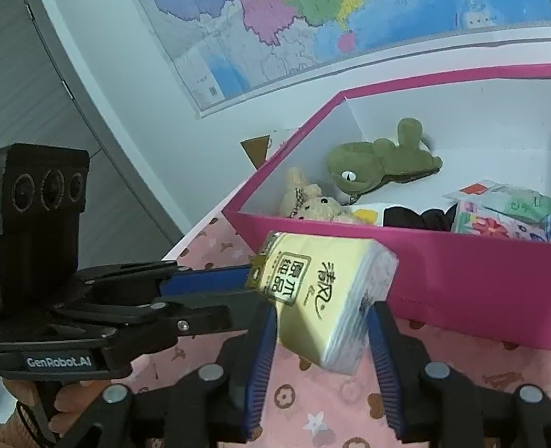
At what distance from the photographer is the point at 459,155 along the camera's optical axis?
330 mm

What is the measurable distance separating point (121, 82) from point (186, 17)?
1.781 ft

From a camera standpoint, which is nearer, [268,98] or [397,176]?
[397,176]

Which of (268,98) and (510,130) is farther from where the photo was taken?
(268,98)

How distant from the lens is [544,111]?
8.72 inches

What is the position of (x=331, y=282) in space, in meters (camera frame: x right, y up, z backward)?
(0.021, -0.023, -0.123)

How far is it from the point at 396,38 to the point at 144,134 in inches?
40.10

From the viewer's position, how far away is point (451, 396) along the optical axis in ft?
0.189

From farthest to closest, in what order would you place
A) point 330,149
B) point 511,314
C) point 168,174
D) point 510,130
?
point 168,174 → point 330,149 → point 510,130 → point 511,314

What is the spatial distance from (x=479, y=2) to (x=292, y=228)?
0.325 metres

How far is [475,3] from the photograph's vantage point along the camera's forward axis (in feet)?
0.804

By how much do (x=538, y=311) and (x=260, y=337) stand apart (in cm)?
14.5

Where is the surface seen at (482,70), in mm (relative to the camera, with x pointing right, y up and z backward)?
(197, 156, -245)

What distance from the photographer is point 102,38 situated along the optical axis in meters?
0.822

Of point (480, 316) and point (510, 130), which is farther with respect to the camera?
point (510, 130)

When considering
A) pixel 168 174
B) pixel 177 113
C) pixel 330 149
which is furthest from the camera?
pixel 168 174

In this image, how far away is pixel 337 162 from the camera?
351mm

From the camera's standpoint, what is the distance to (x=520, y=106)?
0.786 ft

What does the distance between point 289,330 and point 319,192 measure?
0.672ft

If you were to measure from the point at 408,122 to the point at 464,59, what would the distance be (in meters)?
0.123

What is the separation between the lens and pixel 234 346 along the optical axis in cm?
8.9

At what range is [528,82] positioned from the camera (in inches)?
8.48

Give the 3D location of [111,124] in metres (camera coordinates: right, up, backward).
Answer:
(-0.719, 0.424, -1.225)
